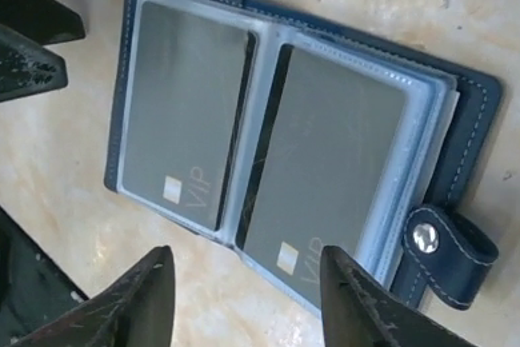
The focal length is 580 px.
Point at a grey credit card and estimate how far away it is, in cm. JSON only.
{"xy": [194, 54], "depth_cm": 23.2}
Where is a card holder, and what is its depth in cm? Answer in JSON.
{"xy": [296, 130], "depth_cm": 20.7}
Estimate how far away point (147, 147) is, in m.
0.255
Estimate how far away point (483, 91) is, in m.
0.169
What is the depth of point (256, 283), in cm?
25.2
